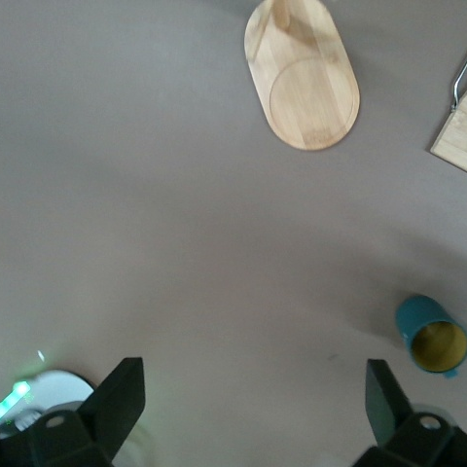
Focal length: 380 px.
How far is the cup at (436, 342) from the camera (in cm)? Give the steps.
Actual span ~ 11.5 cm
Edges: (400, 306), (458, 364)
Apparent span = sqrt((458 - 400)**2 + (364 - 306)**2) = 82 px
Distance = focal length * actual span / apparent span = 380 * 11.5 / 82 = 53.3 cm
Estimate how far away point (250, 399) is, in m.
0.660
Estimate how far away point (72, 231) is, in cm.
62.2
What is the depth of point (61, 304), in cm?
65.1
